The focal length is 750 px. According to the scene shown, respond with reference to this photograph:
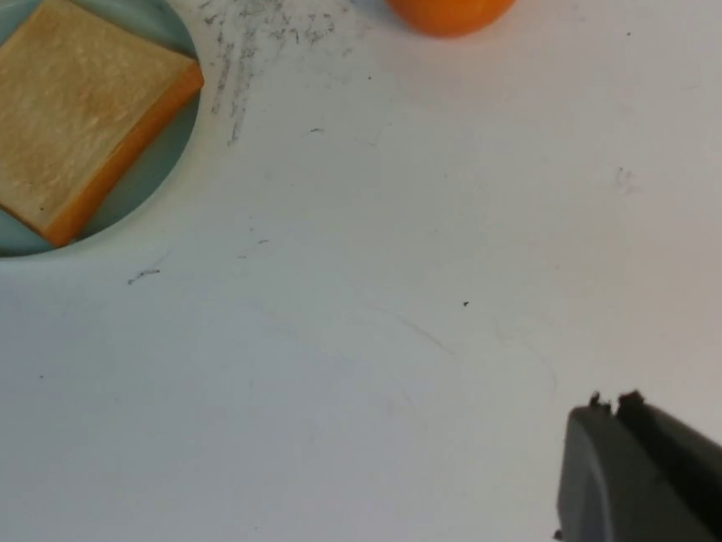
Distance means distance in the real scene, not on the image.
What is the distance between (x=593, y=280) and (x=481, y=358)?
7.0cm

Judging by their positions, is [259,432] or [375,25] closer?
[259,432]

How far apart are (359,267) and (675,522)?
0.306 meters

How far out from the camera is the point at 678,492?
0.290 feet

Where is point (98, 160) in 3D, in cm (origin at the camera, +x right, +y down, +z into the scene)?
(-13.1, -5.5, 37.1)

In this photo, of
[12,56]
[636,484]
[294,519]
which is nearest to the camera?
[636,484]

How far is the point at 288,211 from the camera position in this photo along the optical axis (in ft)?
1.307

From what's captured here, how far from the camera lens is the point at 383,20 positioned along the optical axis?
0.442 metres

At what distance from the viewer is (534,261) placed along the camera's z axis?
387mm

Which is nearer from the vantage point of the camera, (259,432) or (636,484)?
(636,484)

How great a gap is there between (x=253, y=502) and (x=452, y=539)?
91 millimetres

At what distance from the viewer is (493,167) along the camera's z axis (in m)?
0.407

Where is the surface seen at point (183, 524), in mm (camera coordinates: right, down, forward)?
(-81, 116, 340)

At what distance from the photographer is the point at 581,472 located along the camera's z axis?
0.316 ft

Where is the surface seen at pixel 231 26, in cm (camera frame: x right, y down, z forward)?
(-7.6, -14.4, 44.2)

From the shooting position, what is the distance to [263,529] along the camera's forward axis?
0.339 meters

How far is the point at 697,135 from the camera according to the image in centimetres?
41.3

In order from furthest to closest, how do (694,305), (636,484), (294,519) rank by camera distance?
(694,305) → (294,519) → (636,484)

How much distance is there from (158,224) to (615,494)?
0.340 meters

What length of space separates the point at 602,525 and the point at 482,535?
0.271 meters

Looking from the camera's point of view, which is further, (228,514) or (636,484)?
(228,514)

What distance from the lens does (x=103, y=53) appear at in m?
0.399

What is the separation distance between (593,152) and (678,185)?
0.045 m
